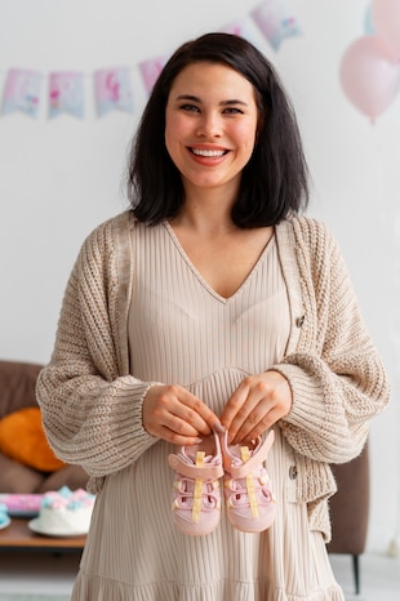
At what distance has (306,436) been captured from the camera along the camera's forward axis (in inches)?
59.6

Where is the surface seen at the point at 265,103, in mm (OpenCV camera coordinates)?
(95, -287, 1575)

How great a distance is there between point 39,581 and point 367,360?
2399mm

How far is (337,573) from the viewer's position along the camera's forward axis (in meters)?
3.90

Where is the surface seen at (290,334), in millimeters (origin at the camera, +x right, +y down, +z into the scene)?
(129, 49, 1540)

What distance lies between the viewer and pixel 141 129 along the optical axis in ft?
5.32

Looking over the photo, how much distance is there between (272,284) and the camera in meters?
1.55

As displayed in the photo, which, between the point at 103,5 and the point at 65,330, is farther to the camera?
the point at 103,5

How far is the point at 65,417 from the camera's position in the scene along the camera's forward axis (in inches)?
60.1

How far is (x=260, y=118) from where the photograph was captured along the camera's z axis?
1.58 metres

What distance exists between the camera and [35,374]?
14.5 ft

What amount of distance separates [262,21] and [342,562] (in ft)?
6.98

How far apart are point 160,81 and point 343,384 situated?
20.3 inches

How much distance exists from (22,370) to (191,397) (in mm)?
3072

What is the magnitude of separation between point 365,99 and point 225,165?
2509mm

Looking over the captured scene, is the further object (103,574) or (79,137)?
(79,137)

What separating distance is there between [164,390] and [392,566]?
2.84 meters

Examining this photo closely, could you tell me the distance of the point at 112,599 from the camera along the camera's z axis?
4.91 ft

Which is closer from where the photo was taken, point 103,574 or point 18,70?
point 103,574

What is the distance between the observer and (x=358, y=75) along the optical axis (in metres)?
3.87

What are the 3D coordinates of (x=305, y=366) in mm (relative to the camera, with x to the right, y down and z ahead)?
(146, 92, 1500)
